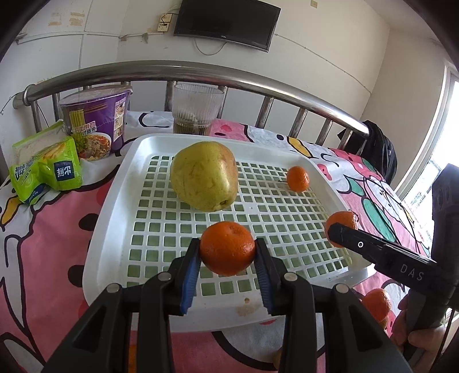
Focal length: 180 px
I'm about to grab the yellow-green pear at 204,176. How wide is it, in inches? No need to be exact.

3 in.

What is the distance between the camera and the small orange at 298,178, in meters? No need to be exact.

0.24 m.

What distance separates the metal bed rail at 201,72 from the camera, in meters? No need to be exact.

0.37 m.

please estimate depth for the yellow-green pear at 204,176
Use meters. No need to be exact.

0.15 m.

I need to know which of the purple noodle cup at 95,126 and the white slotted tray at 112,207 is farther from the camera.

The purple noodle cup.

